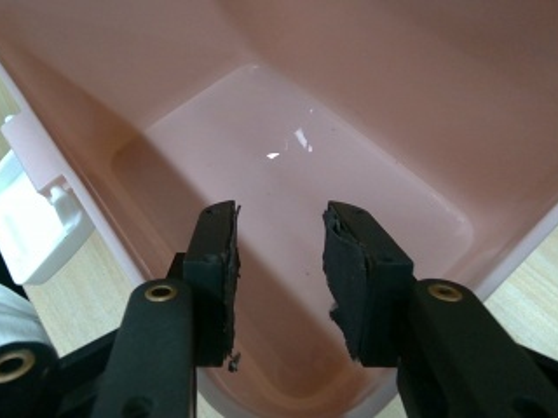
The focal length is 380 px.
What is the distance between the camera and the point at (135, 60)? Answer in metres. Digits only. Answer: 0.226
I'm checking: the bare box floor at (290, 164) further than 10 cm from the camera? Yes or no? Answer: Yes
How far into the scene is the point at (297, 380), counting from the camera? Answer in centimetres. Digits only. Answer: 19.1
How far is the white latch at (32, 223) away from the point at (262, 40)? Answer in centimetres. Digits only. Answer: 21.3
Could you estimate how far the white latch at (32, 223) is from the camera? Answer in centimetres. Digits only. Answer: 11.7
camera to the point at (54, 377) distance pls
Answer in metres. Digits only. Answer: 0.055
